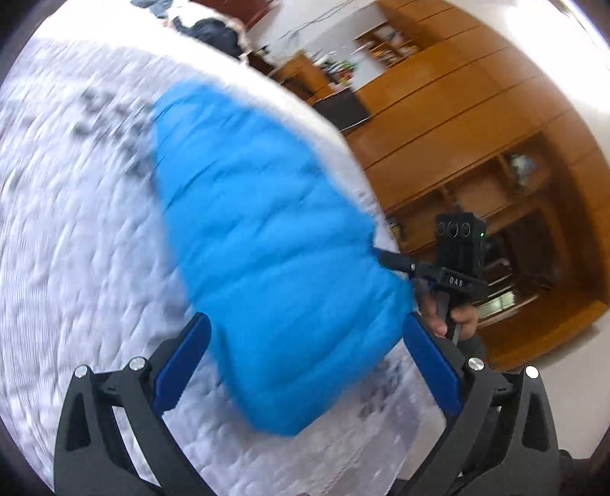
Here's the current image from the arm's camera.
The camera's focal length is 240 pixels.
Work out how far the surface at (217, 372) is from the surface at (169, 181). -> 0.147 m
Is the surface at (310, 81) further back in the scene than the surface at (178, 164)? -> Yes
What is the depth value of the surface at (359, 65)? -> 2.329 m
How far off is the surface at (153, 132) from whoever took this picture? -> 0.167 m
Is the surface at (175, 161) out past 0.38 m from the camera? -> No
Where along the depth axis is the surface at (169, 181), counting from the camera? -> 0.154 m
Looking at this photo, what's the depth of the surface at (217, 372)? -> 0.139 m
